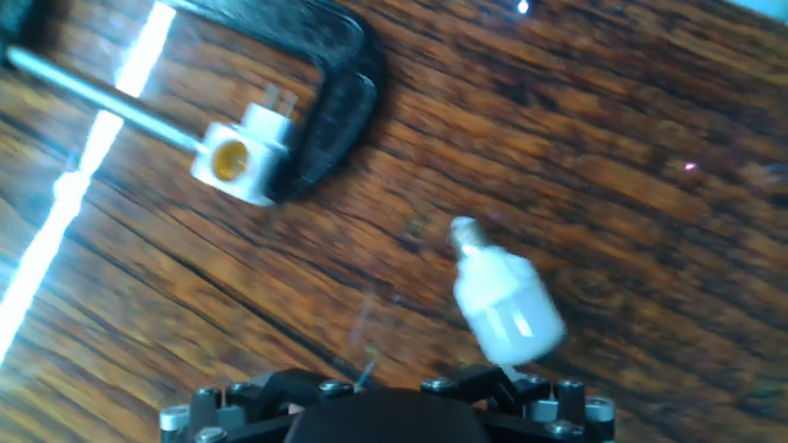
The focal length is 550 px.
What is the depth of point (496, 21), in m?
0.364
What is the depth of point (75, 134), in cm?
40.8
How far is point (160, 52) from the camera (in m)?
0.396
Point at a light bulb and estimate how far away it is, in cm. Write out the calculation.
Position in the image: (505, 302)
Opposite edges: (460, 217), (534, 358)
Size in pixels = √((534 − 460)² + (358 − 217)²) = 159 px
Physical size ≈ 9.6 cm
Depth = focal length × physical size / size in pixels = 550 × 9.6 / 159 = 33.2 cm
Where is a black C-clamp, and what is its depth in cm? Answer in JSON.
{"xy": [339, 105], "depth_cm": 36.6}
